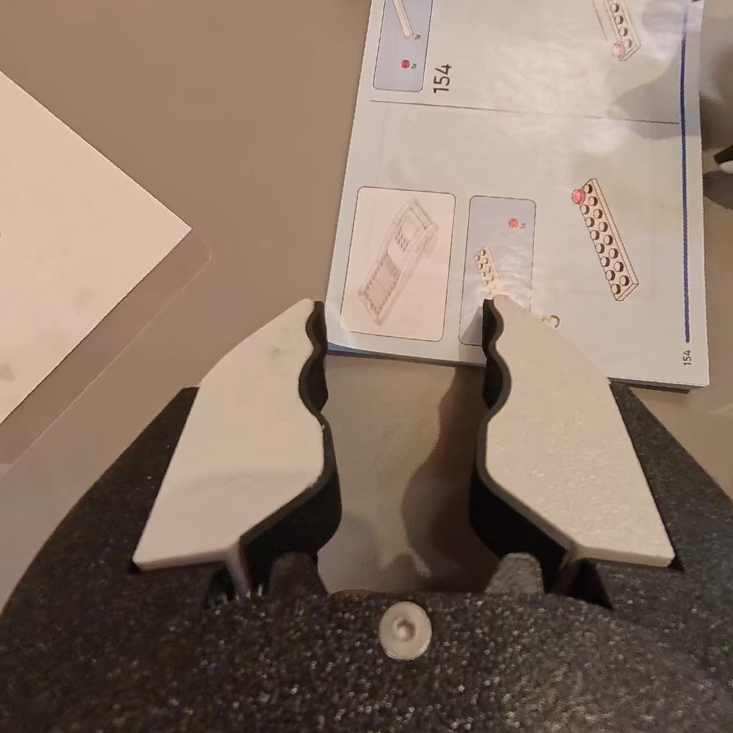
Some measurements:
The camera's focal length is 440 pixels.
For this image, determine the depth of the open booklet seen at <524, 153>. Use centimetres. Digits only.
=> 14.9
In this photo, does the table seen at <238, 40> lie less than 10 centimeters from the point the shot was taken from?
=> Nope
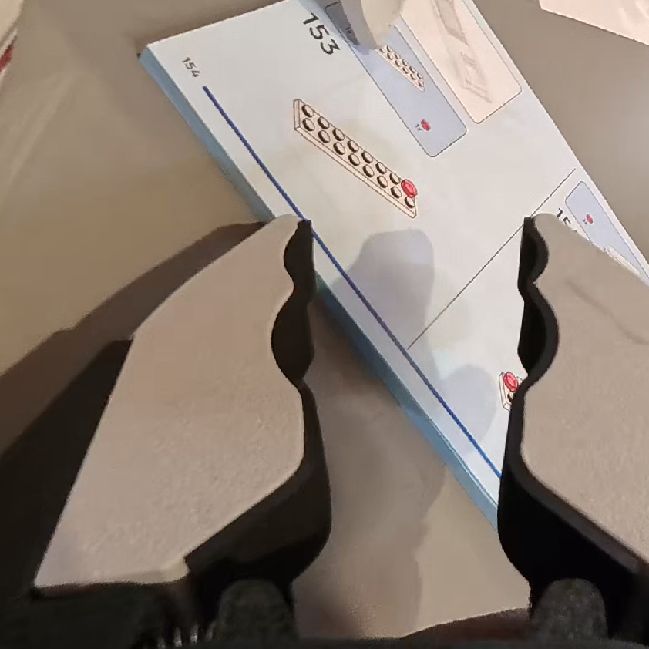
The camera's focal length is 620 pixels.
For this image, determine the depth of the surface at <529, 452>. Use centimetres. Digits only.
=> 7.4
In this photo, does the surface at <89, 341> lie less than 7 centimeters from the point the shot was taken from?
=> Nope
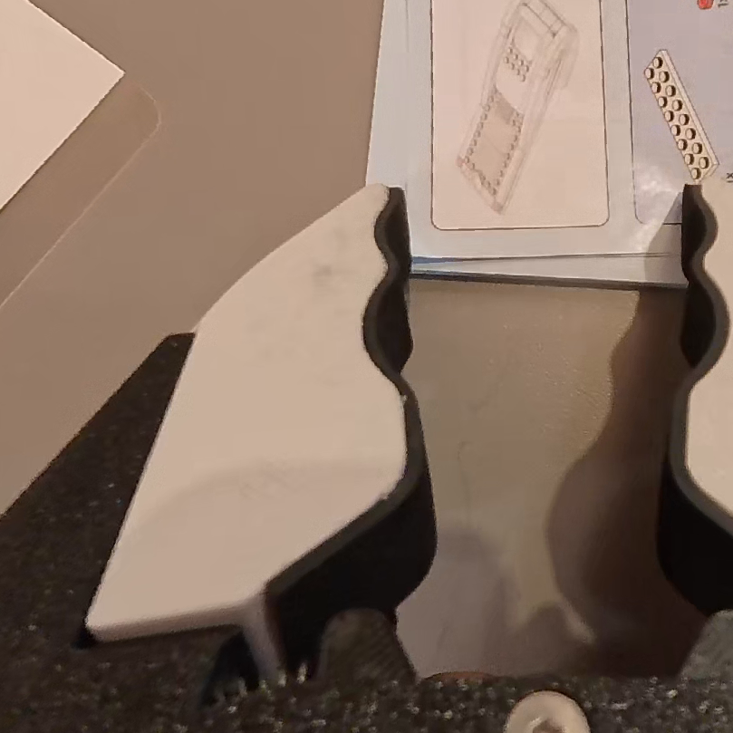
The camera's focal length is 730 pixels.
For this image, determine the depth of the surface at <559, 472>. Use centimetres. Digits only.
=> 14.1
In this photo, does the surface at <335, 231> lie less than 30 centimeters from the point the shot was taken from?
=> Yep
